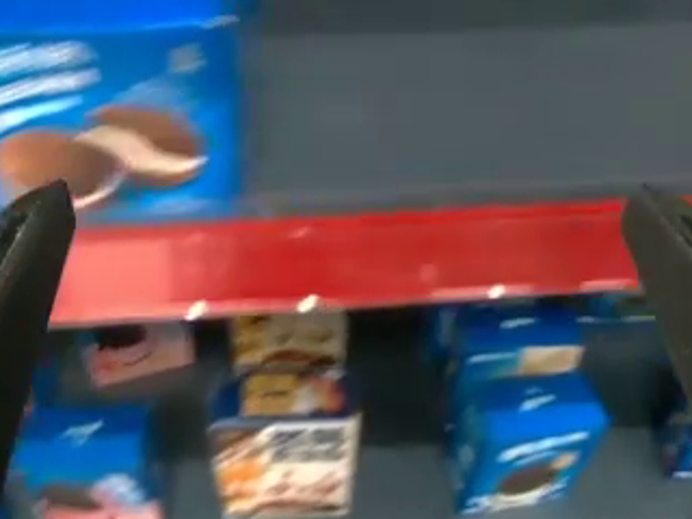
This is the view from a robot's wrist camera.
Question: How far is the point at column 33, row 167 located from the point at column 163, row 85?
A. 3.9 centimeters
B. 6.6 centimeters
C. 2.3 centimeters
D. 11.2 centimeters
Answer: B

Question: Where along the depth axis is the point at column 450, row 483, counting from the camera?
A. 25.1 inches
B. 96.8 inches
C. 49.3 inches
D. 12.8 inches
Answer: A

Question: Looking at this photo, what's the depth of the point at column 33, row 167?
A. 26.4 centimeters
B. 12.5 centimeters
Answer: A

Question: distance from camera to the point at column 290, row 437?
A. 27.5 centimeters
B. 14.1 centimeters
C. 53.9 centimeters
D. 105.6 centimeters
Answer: C

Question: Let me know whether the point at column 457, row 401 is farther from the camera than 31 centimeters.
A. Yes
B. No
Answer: A

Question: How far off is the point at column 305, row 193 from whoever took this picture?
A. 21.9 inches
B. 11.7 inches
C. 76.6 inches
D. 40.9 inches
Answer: B

